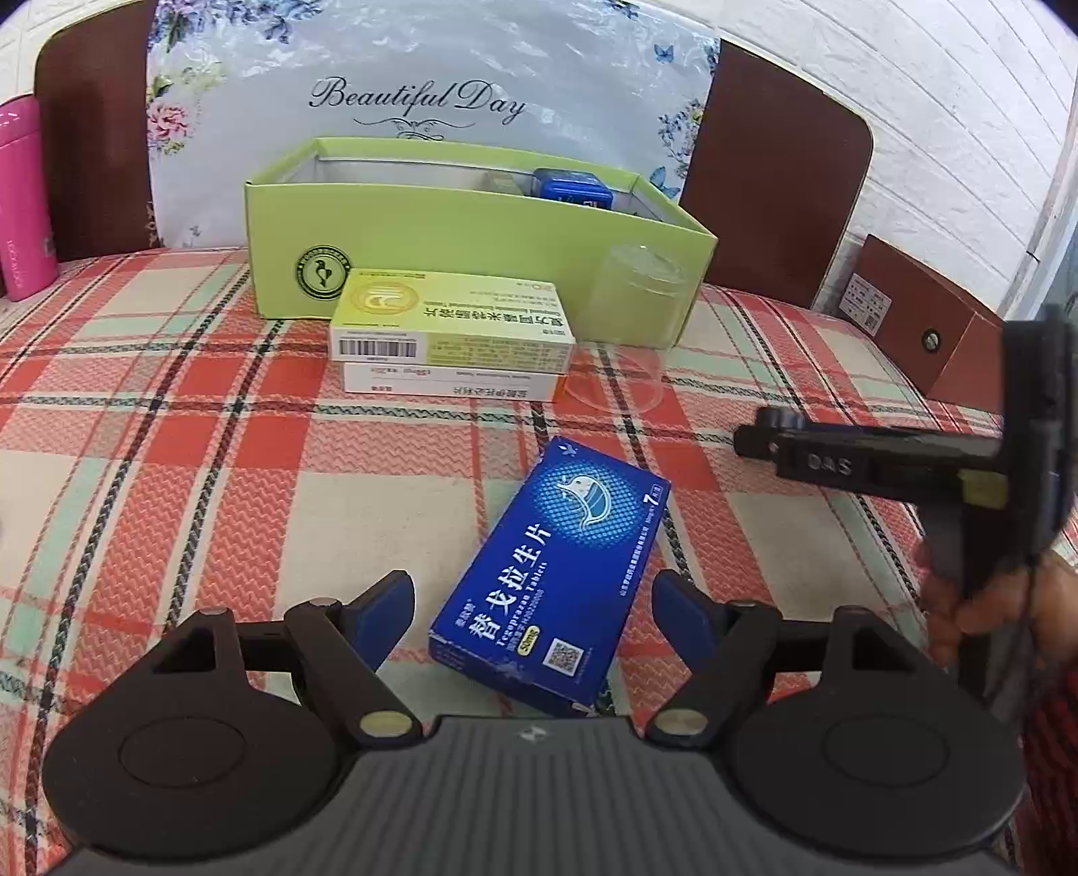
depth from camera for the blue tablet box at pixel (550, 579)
0.167 meters
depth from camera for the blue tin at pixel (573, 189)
0.335 meters
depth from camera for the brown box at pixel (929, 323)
0.384 meters
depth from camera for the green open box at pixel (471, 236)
0.257 meters
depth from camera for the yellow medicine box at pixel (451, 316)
0.237 meters
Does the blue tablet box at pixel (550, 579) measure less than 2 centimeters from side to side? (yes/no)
no
